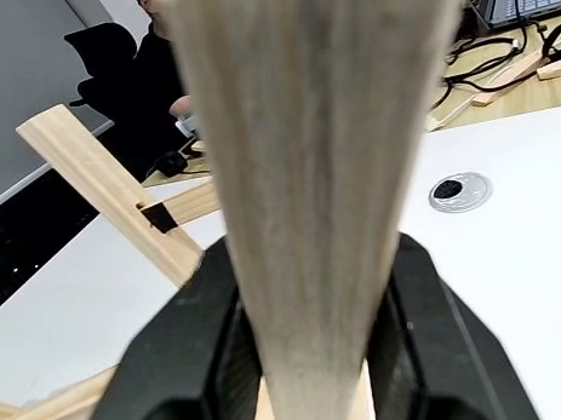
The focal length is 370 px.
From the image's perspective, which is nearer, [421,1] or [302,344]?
[421,1]

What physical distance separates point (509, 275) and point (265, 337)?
25.3 centimetres

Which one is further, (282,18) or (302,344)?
(302,344)

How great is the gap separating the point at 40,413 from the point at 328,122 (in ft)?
0.818

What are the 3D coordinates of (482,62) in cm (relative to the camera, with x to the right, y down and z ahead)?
(30.9, -22.6, 53.4)

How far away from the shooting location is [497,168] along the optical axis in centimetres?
34.1

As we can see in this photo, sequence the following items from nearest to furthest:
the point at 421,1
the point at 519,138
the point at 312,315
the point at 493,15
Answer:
the point at 421,1, the point at 312,315, the point at 519,138, the point at 493,15

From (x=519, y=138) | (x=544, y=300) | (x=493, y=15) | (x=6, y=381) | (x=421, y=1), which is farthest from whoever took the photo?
(x=493, y=15)

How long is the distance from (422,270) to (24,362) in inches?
22.99

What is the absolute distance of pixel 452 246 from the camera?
0.984 ft

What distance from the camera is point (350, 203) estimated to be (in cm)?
5.6

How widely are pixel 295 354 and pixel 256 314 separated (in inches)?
0.50

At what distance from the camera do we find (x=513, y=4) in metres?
0.613

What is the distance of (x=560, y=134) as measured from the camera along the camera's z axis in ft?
1.090

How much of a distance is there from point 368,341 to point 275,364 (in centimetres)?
1.9

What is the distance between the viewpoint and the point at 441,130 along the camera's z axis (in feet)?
1.480

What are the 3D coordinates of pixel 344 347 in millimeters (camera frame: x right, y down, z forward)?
(12, 26, 70)

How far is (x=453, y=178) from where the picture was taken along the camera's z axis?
1.177ft

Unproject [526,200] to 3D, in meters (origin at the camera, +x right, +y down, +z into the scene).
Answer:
(0.210, -0.008, 0.297)

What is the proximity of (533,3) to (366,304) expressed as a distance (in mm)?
753

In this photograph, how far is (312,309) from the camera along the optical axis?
0.213 ft

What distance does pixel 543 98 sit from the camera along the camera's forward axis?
398mm

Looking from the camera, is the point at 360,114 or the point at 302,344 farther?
the point at 302,344
